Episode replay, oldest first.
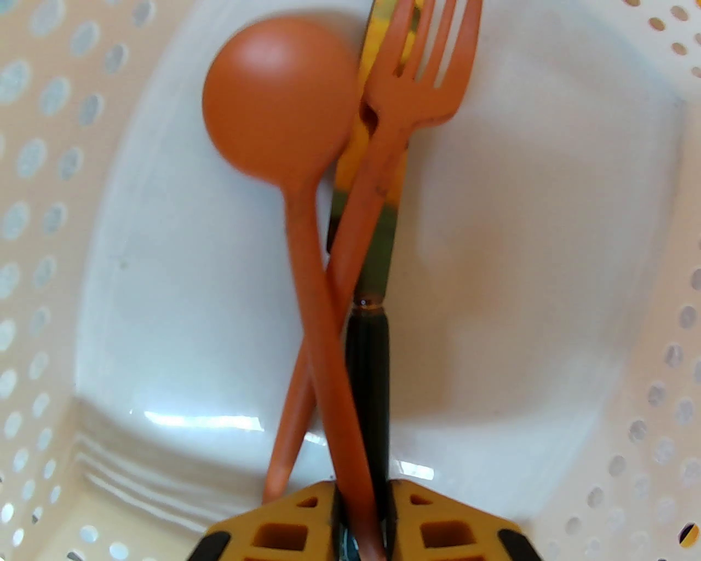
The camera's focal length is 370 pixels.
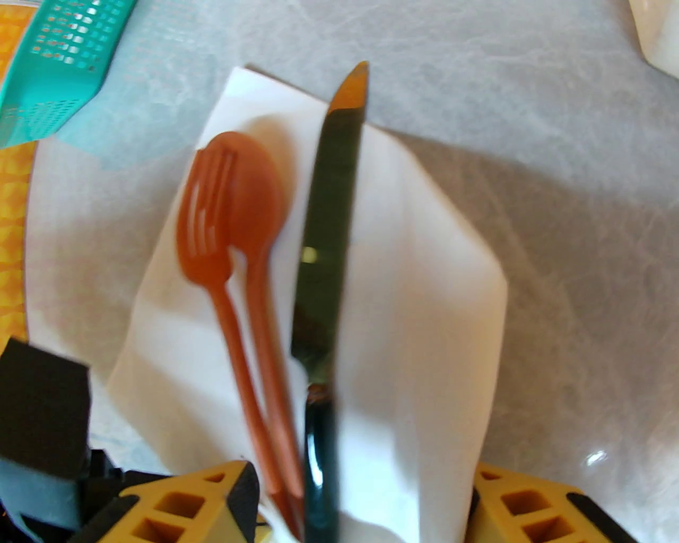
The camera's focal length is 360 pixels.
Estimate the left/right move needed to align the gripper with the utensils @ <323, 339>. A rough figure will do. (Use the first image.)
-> 1 centimetre to the left.
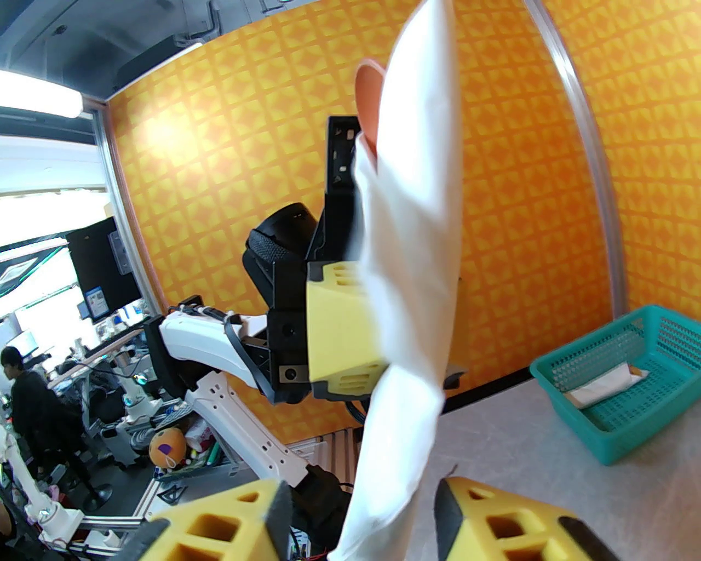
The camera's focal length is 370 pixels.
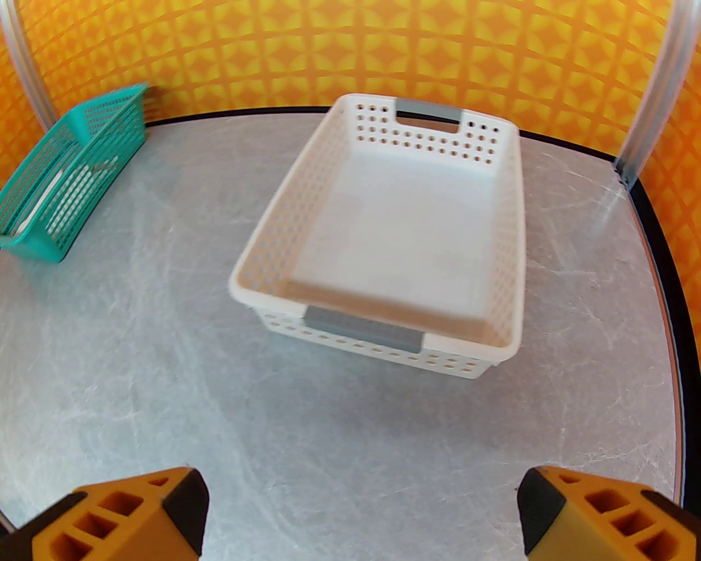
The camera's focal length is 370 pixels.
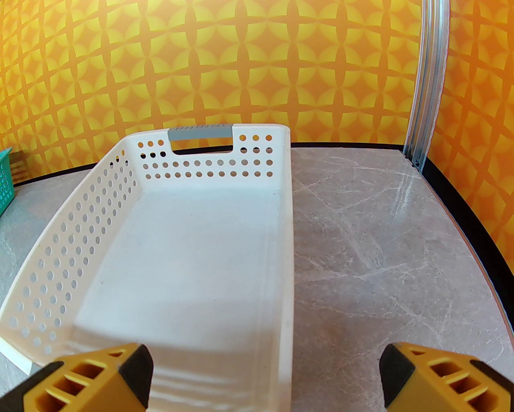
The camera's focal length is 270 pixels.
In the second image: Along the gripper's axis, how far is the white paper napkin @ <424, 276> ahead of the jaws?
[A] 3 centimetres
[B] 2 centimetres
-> [A]
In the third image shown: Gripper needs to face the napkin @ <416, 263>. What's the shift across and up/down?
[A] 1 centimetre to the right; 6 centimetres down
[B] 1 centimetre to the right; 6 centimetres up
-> [B]
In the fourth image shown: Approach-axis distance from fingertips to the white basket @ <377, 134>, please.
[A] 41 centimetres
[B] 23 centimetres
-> [A]
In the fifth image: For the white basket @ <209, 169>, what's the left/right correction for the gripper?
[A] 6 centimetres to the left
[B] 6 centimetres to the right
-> [A]
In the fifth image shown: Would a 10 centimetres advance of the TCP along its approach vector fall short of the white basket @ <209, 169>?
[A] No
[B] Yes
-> [B]
